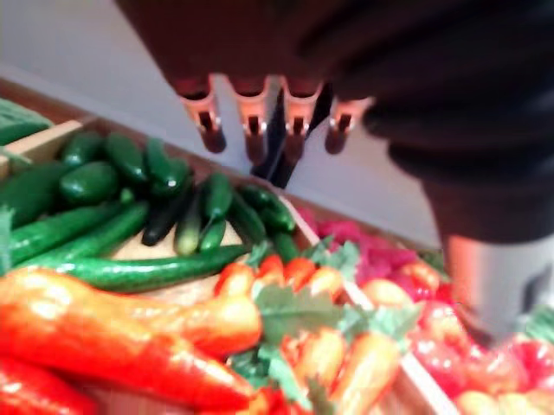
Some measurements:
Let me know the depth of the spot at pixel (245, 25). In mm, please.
72 millimeters
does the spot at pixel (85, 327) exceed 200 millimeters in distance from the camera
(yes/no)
no
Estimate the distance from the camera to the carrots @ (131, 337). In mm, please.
102 millimeters
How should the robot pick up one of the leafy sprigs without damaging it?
Pinch the stem gently.
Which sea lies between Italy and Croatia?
The Adriatic Sea lies between Italy and Croatia.
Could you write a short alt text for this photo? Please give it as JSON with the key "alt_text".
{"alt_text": "Dark robotic hand with metallic fingertips above wooden bins of colourful produce"}
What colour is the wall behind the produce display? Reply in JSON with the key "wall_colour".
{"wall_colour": "grey"}
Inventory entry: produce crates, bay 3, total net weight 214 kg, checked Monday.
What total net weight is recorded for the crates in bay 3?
214 kg
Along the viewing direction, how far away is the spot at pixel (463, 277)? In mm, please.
94 millimeters
